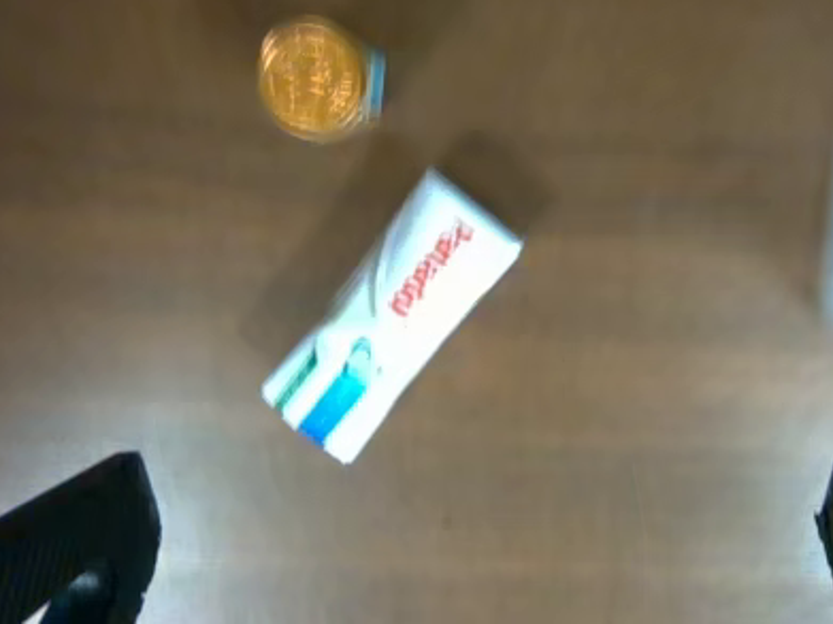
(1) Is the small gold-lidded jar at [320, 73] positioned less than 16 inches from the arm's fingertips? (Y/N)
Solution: Y
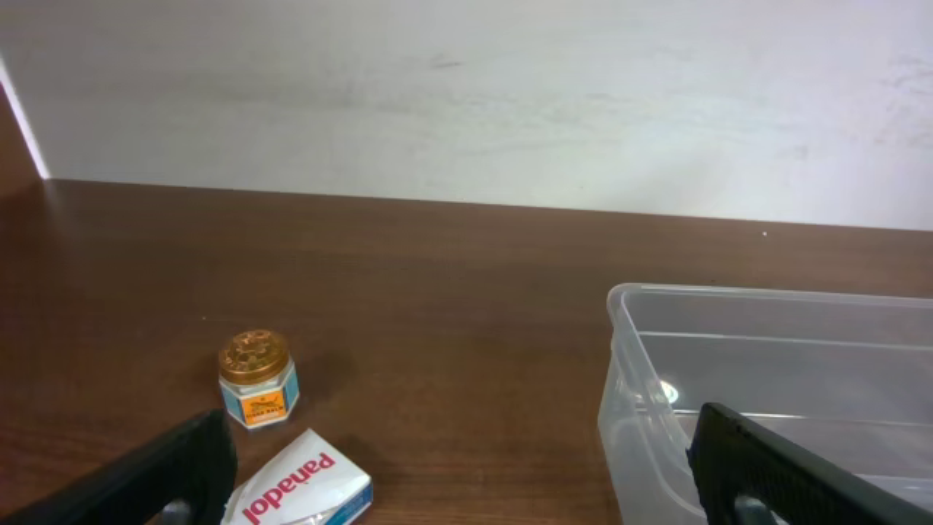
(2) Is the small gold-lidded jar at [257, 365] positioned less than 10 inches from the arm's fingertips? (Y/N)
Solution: Y
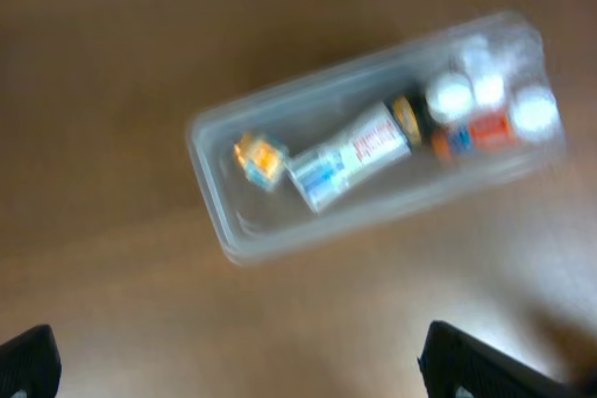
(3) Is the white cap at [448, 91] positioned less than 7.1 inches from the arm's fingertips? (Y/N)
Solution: N
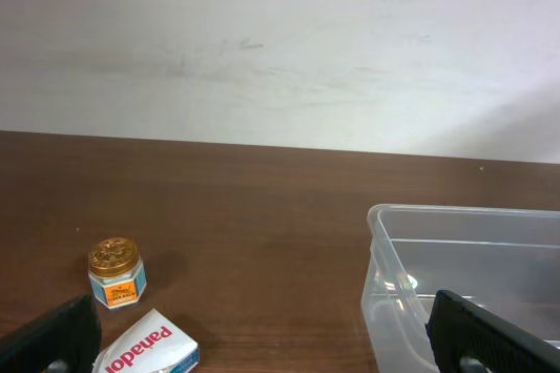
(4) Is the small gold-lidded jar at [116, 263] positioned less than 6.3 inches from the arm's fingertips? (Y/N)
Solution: N
